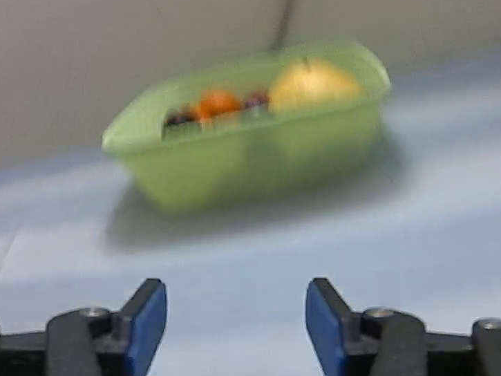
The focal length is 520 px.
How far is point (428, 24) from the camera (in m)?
0.442
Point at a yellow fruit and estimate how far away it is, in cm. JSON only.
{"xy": [312, 81], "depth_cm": 28.2}
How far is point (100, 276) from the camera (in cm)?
25.9
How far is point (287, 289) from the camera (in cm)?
21.4
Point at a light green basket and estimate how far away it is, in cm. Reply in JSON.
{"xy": [235, 160], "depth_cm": 27.5}
